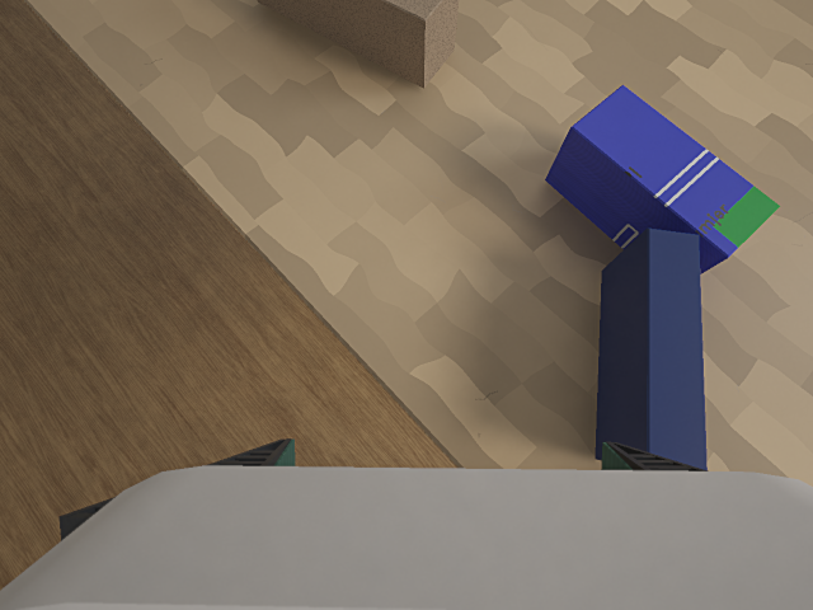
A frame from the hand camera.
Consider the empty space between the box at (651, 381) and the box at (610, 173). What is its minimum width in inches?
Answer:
0.2 inches
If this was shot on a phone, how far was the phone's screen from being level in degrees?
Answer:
17 degrees
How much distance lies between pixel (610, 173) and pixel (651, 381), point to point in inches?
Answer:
4.5 inches
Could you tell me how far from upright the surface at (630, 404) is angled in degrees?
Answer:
0 degrees
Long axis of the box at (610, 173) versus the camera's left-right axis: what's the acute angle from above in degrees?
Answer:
49 degrees
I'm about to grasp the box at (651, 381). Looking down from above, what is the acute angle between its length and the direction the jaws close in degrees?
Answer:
81 degrees
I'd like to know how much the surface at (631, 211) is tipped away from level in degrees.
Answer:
90 degrees
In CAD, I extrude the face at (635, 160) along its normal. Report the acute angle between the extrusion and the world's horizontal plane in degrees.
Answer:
90 degrees
